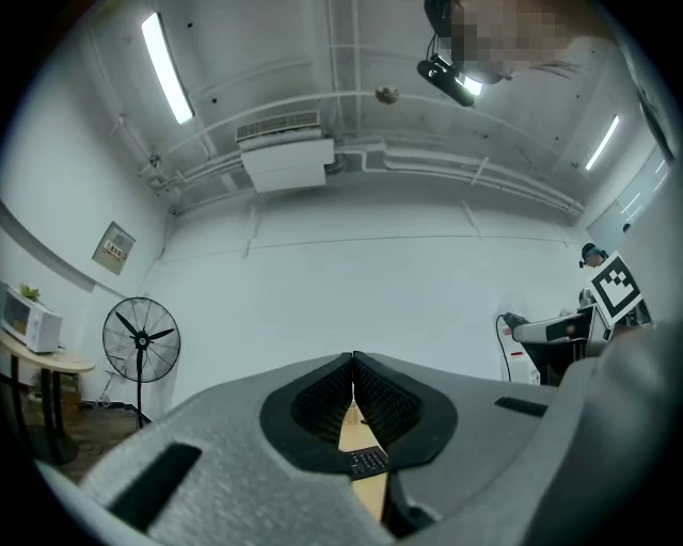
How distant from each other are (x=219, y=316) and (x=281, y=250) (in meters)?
0.85

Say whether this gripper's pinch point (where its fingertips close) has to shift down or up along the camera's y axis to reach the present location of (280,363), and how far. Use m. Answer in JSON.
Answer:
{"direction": "down", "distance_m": 0.610}

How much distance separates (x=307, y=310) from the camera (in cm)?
122.5

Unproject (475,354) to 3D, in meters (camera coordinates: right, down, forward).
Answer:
(1.026, 0.653, 0.996)

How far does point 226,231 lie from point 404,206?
2175 millimetres

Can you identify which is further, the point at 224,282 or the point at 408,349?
the point at 224,282

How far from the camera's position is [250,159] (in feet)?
4.33

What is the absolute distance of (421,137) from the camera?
1.49m

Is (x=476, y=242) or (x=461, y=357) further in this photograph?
(x=476, y=242)

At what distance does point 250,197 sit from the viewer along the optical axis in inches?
77.20

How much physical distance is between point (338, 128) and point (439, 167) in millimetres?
1180

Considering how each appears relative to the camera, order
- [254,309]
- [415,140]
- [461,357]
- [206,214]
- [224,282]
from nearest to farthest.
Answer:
[461,357], [254,309], [224,282], [415,140], [206,214]

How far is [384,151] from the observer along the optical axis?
4.360ft

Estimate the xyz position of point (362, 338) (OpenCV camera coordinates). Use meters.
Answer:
(0.117, 0.480, 1.118)

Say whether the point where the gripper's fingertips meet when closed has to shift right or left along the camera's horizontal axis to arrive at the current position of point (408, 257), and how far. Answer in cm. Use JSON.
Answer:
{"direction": "right", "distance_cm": 56.1}

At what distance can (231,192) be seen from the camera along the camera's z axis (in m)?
1.86

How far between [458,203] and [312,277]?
208.7 centimetres

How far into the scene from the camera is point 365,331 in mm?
1142

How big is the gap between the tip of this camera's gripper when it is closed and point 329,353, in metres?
1.11

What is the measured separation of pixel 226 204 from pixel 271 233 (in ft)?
3.69

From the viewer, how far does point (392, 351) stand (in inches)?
41.95

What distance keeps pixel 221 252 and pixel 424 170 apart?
2398mm

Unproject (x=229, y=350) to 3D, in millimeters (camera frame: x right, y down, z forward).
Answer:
(-949, 637, 1077)

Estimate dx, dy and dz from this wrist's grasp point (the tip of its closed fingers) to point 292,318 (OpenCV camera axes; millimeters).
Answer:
(-423, 304, 1089)

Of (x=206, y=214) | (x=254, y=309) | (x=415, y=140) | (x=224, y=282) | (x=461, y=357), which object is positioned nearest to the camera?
(x=461, y=357)

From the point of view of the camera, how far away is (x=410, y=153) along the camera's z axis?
1.30m
